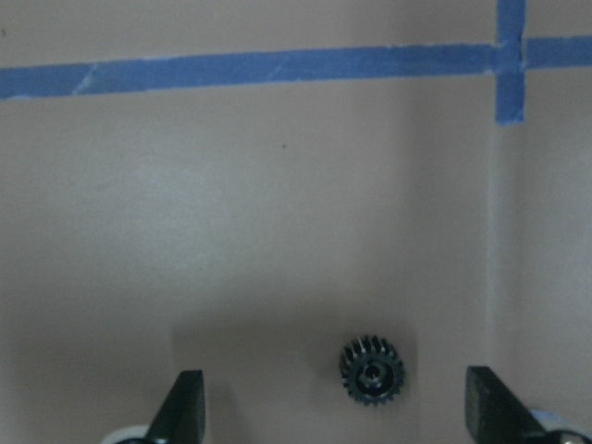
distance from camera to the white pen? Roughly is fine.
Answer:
I can't tell, because I don't see any white pen.
